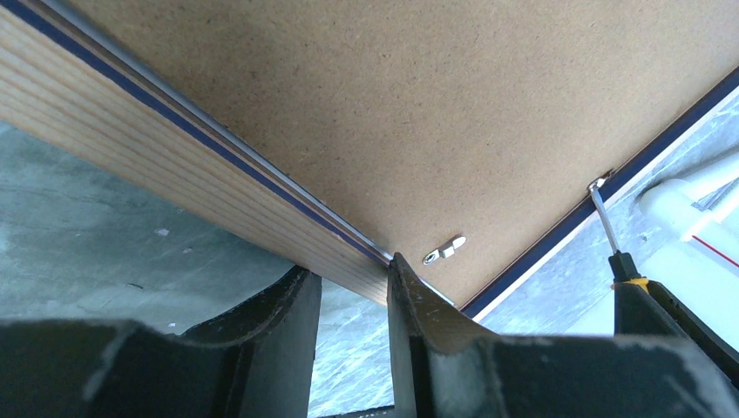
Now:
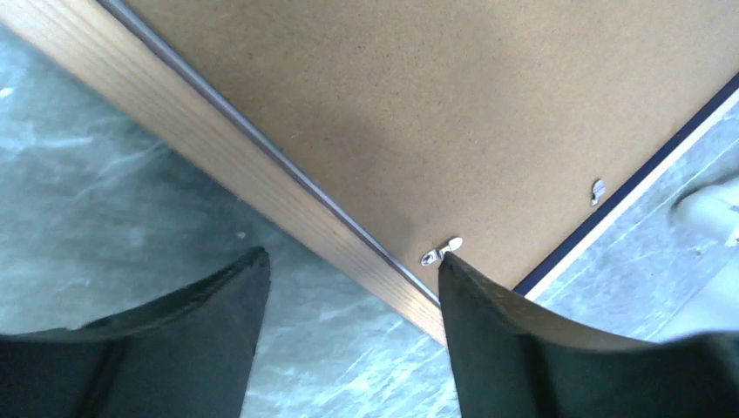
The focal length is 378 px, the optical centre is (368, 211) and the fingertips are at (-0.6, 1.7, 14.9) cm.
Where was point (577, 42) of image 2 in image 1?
[614, 34]
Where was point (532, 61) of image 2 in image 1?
[565, 58]
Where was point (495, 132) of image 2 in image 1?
[514, 134]
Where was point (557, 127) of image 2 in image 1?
[574, 122]
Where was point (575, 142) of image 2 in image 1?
[587, 134]
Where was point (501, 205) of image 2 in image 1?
[506, 201]
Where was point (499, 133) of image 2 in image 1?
[518, 134]
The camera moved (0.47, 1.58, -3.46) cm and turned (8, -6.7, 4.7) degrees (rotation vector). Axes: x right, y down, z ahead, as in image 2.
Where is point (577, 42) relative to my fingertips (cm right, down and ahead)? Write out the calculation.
In image 1: (614, 34)
Lens distortion: small
Corrected for the turn = (614, 34) rotated by (-8, 6.7, -4.7) degrees = (651, 62)
Shift in x = 651 - 577 = 74 px
Pixels from centre = 651 - 368 = 283 px
Depth = (focal length * move right - pixels from centre * move ahead) / shift = (378 * 0.47 - 283 * (-3.46)) / 74 = (177.66 - (-979.18)) / 74 = 1156.84 / 74 = 15.6 cm
Right of the camera = (x - centre x) * depth / focal length = (577 - 368) * 15.6 / 378 = 8.6 cm
Down from the camera = (y - centre y) * depth / focal length = (42 - 211) * 15.6 / 378 = -7.0 cm
Offset = (right, down, depth) - fingertips = (8.6, -7.0, 15.6) - (-0.6, 1.7, 14.9) = (9.2, -8.7, 0.7) cm
Between the fingers? no
